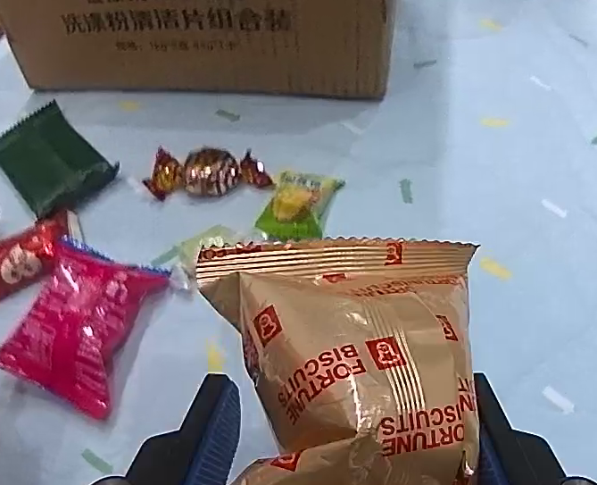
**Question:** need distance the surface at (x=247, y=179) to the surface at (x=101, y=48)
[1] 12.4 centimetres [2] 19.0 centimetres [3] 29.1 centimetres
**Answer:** [1] 12.4 centimetres

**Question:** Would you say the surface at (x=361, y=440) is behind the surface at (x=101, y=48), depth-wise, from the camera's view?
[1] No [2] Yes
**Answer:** [1] No

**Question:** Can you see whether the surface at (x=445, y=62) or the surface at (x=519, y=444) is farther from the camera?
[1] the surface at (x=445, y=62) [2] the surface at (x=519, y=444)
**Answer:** [1] the surface at (x=445, y=62)

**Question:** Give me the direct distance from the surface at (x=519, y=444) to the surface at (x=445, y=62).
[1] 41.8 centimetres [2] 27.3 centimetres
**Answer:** [2] 27.3 centimetres

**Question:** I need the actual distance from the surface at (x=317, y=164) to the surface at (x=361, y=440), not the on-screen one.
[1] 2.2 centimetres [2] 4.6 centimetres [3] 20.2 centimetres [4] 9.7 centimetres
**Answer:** [3] 20.2 centimetres

